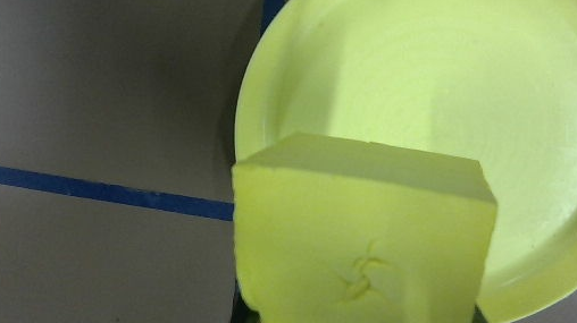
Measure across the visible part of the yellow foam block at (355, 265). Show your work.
Real span ≈ 5.9 cm
Opposite edges: (236, 265), (484, 265)
Span in the image = 484 - 236 = 248 px
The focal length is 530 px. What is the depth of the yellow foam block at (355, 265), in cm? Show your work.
Depth = focal length * real span / span in the image = 530 * 5.9 / 248 = 12.6 cm
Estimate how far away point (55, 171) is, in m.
0.276
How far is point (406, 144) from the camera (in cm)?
24.3
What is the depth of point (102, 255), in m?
0.282
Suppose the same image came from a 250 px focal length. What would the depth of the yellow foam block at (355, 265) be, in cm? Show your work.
Depth = focal length * real span / span in the image = 250 * 5.9 / 248 = 5.9 cm
